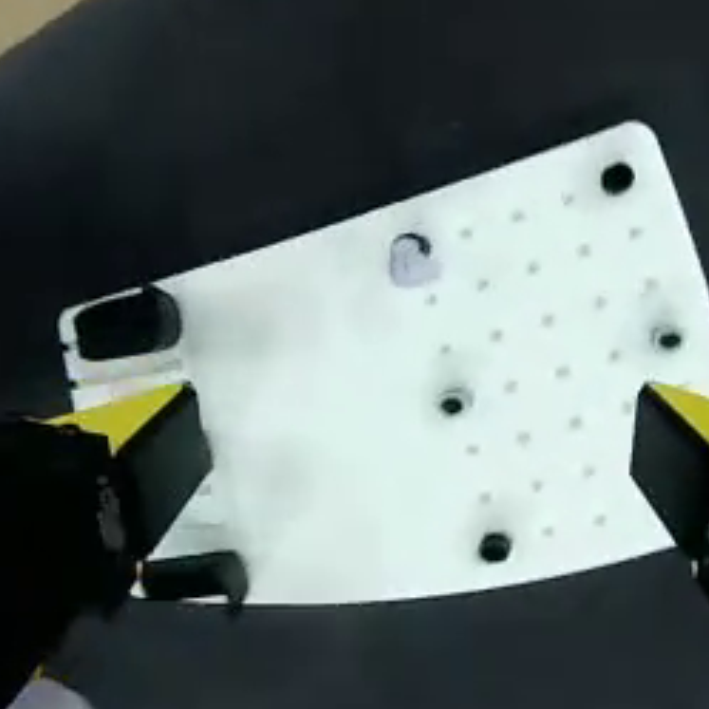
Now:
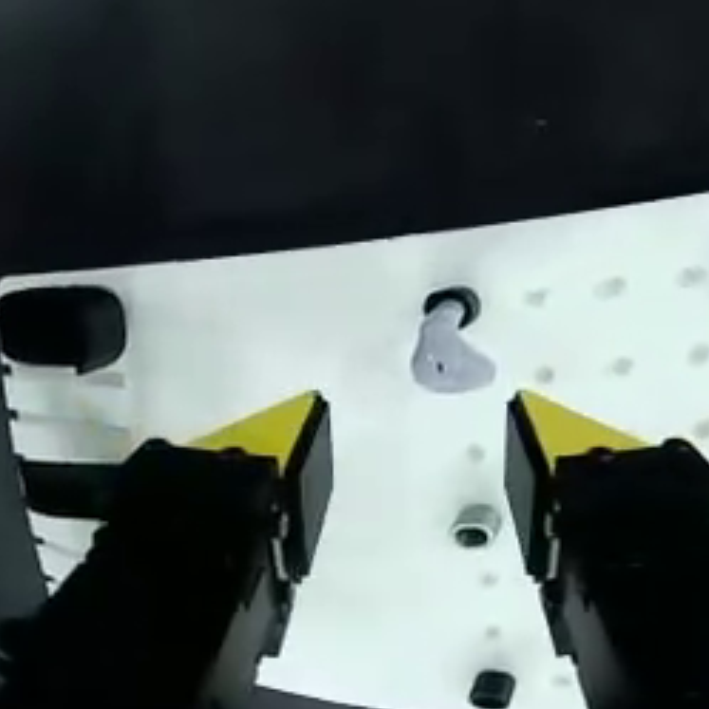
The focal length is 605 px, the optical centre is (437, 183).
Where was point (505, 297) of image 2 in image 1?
[445, 235]
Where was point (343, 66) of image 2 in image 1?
[314, 107]
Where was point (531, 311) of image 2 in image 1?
[464, 242]
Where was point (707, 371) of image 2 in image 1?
[592, 261]
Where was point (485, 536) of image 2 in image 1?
[461, 406]
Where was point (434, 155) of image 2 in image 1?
[384, 154]
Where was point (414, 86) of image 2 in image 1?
[364, 112]
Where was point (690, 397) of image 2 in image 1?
[585, 281]
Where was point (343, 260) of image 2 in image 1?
[332, 233]
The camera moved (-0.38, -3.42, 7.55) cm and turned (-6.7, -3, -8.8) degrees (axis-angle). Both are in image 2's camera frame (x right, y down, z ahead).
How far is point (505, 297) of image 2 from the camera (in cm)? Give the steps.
Match in image 1: (445, 235)
Lens distortion: small
Without the rotation = (445, 235) rotated by (6.7, 3, 8.8) degrees = (474, 167)
Parallax in y = 167 - 297 = -130 px
Pixels from centre = 167 - 183 = -16 px
Depth = (focal length * move down - pixels from centre * move ahead) / parallax = (605 * (-3.42) - (-16) * 7.55) / (-130) = (-2069.1 - (-120.8)) / (-130) = -1948.3 / (-130) = 15.0 cm
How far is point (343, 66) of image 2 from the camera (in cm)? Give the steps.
Match in image 1: (314, 107)
Lens distortion: small
Without the rotation = (314, 107) rotated by (6.7, 3, 8.8) degrees = (363, 19)
Parallax in y = 19 - 66 = -47 px
Pixels from centre = 19 - 183 = -164 px
Depth = (focal length * move down - pixels from centre * move ahead) / parallax = (605 * (-3.42) - (-164) * 7.55) / (-47) = (-2069.1 - (-1238.2)) / (-47) = -830.9 / (-47) = 17.7 cm
